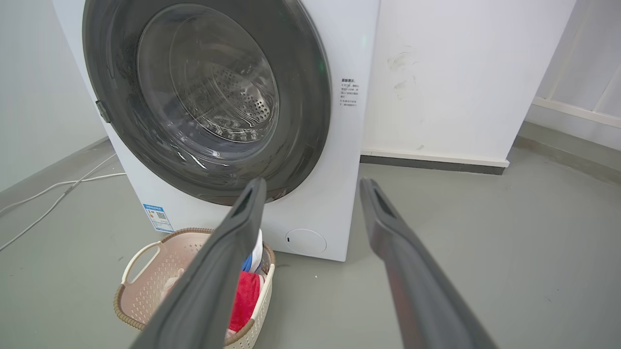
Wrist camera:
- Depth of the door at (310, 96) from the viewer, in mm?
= 386
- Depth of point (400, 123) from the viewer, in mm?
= 1011
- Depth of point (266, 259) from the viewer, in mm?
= 550
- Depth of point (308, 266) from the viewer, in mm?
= 692
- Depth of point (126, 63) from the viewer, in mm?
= 456
